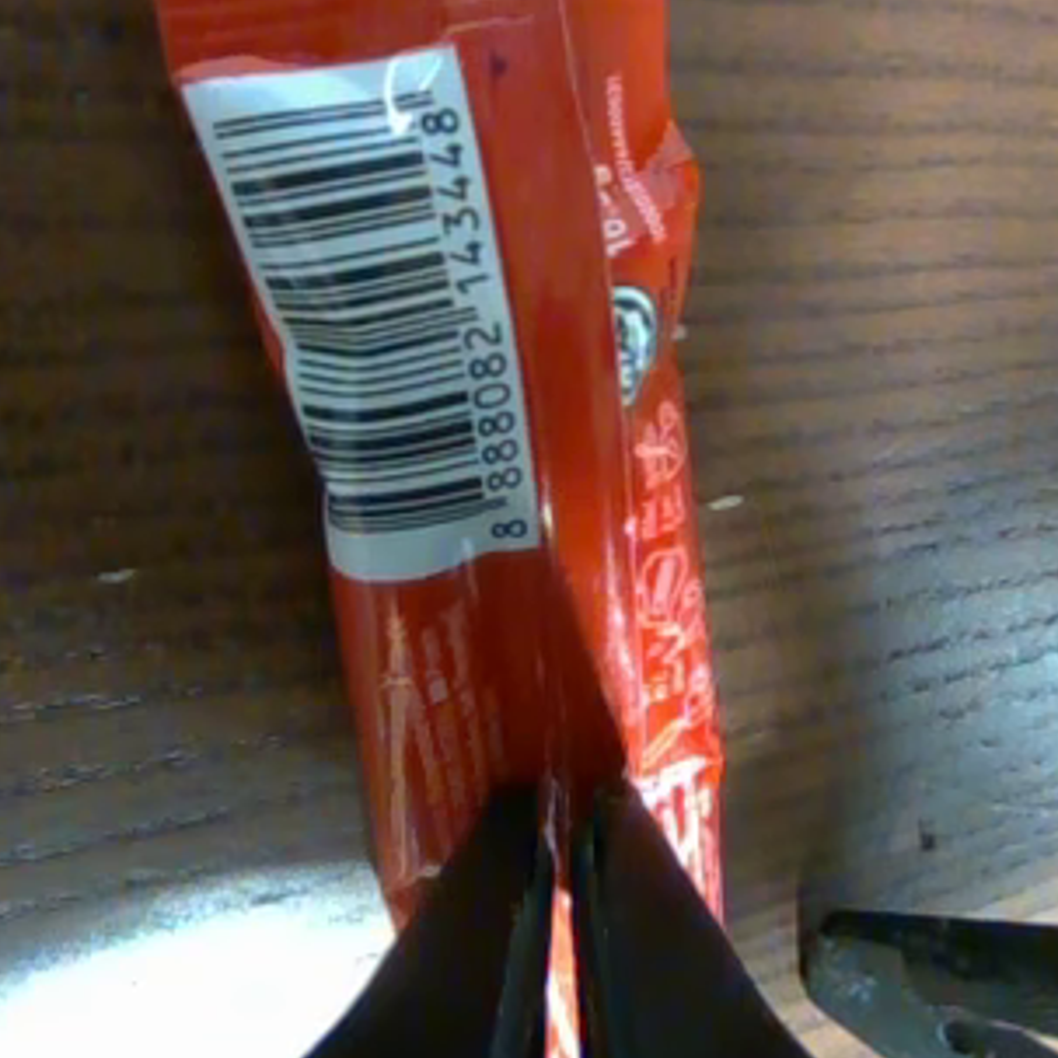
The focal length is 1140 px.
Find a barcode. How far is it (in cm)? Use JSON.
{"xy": [340, 144], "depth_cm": 6.9}
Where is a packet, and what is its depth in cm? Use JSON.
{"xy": [417, 71], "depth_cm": 6.9}
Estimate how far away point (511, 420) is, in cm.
7.7
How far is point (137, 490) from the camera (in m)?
0.075
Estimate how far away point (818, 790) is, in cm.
11.6
